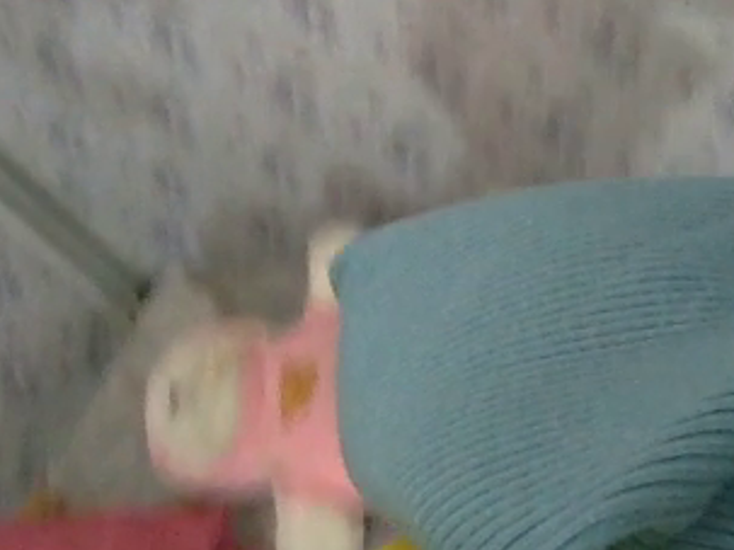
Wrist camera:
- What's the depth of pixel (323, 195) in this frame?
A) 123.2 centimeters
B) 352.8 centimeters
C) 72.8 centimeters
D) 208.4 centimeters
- C
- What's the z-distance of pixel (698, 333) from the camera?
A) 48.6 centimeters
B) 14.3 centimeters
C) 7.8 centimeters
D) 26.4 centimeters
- C
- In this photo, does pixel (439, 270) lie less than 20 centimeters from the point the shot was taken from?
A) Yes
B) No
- A
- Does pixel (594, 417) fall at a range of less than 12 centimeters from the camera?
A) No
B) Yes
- B
